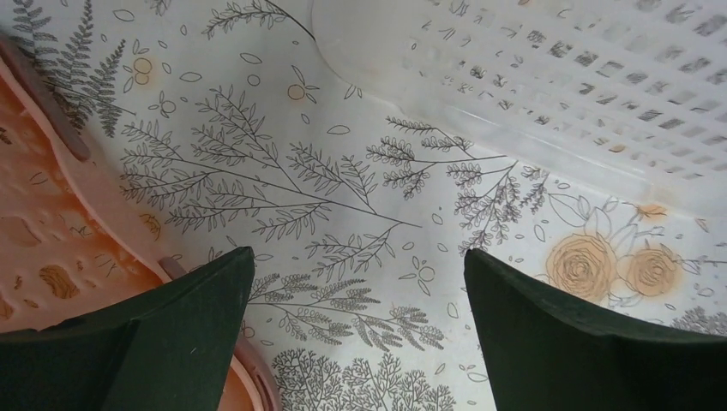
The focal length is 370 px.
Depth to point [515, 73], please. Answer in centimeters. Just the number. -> 15.5
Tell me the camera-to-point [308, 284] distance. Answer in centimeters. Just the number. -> 19.0
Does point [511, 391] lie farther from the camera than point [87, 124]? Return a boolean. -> false
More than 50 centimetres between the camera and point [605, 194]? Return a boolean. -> false
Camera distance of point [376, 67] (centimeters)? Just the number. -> 18.2
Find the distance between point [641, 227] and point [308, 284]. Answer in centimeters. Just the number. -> 18.4
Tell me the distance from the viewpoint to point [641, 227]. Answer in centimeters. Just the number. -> 20.0
